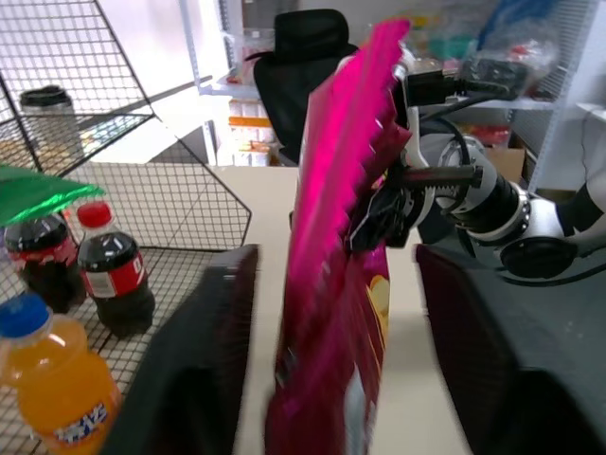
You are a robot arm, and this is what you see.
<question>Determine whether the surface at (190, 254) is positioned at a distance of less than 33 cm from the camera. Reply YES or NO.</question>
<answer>NO</answer>
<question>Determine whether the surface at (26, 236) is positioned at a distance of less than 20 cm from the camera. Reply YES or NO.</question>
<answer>NO</answer>
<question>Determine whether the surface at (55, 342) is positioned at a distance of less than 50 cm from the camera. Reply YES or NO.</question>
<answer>YES</answer>
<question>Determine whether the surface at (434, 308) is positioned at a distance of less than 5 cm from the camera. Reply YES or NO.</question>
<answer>NO</answer>
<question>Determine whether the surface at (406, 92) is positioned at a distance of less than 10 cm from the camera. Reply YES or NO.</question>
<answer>NO</answer>
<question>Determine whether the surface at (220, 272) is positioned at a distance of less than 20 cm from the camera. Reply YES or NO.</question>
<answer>YES</answer>
